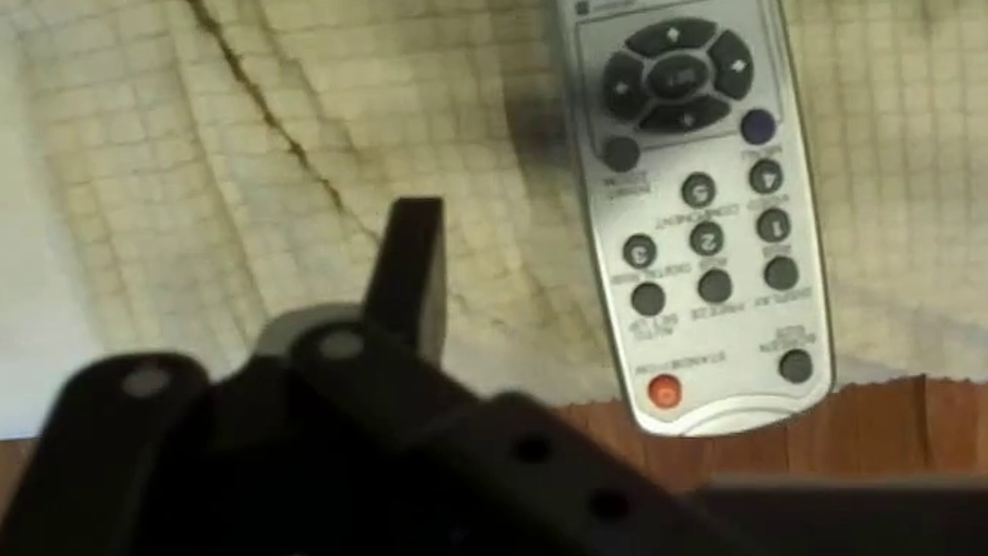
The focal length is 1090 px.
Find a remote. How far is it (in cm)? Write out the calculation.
Pixel: (667, 6)
Endpoints: (556, 50), (778, 6)
Apparent size = √((778 − 556)² + (50 − 6)²) = 226 px
Physical size ≈ 4.5 cm
Depth = focal length × physical size / apparent size = 1090 × 4.5 / 226 = 21.7 cm
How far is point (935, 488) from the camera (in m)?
0.10
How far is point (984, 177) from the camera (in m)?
0.24
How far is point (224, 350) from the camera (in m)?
0.25
